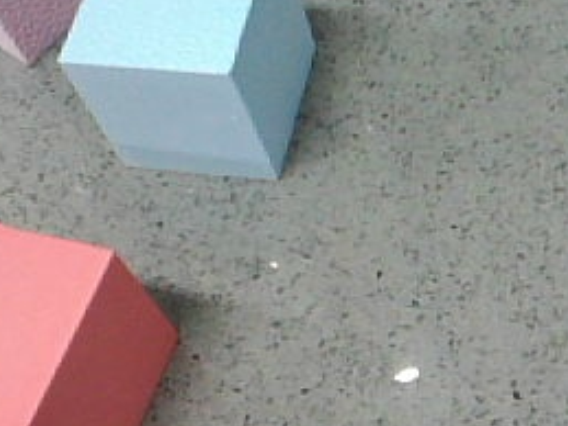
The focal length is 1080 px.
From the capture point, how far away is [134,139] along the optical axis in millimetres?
382

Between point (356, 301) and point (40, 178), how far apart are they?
134 millimetres

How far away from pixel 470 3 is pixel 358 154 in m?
0.07

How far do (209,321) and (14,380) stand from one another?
81 millimetres

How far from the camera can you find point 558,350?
12.87 inches

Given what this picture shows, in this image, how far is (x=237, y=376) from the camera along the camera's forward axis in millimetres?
347

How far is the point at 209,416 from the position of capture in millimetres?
342

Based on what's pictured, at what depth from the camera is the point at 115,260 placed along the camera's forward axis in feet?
1.02

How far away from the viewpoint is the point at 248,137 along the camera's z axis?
0.36 meters

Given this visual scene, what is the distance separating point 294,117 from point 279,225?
0.145 ft

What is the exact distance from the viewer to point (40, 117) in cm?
42.2

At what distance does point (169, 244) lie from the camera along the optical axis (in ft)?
1.24

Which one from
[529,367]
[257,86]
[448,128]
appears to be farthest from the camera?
[448,128]

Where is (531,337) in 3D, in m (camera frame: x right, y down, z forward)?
(0.077, 0.038, 0.331)

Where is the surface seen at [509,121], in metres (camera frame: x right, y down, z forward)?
(0.078, -0.031, 0.373)

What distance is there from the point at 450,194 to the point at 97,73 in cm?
12.3

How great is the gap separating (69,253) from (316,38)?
0.15 metres

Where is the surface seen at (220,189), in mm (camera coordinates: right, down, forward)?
(-23, -8, 385)

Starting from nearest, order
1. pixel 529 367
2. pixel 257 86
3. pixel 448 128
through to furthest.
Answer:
pixel 529 367, pixel 257 86, pixel 448 128

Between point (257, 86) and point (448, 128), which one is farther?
point (448, 128)

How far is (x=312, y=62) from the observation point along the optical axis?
40.5cm

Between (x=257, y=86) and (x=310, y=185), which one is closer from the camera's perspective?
(x=257, y=86)
